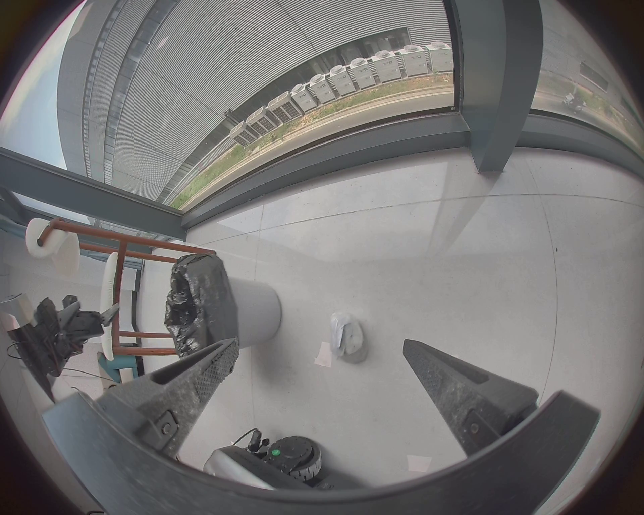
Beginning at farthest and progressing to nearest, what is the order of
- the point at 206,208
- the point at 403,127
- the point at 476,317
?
the point at 206,208
the point at 403,127
the point at 476,317

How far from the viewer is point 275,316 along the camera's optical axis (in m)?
0.41

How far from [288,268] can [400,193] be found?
1.033 feet

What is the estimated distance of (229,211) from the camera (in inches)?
26.21

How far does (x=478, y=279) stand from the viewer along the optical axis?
230mm

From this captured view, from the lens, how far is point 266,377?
1.369ft

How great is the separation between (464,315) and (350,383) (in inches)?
9.89

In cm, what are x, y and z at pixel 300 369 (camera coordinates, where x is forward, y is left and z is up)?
(37.1, 5.0, -26.2)

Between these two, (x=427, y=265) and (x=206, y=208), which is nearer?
(x=427, y=265)

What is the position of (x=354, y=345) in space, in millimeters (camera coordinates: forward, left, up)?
(296, -59, -157)

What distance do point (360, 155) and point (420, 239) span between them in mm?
238

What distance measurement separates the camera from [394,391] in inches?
10.28

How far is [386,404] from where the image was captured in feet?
0.85

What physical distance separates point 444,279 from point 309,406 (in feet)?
1.33

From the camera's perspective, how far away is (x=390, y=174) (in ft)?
1.13

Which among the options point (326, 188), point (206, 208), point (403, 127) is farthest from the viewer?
point (206, 208)

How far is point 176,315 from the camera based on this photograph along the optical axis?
321mm

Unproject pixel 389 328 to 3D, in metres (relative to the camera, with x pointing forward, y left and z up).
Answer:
(0.295, -0.125, -0.128)

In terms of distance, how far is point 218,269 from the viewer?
11.51 inches

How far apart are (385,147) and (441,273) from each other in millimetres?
290

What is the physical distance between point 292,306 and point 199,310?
8.66 inches

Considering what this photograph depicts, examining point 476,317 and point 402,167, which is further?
point 402,167

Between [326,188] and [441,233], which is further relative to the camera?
[326,188]
